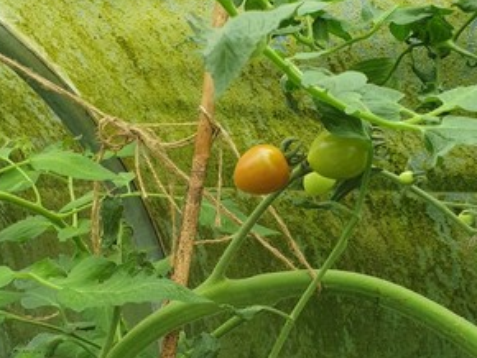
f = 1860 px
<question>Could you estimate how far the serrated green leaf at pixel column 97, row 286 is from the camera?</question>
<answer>about 1.39m</answer>
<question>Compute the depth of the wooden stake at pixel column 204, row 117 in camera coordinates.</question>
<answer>about 1.50m</answer>
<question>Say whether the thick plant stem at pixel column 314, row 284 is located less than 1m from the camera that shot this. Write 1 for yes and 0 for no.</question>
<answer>0</answer>
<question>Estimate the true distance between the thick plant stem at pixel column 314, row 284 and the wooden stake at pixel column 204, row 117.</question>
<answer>about 0.16m</answer>
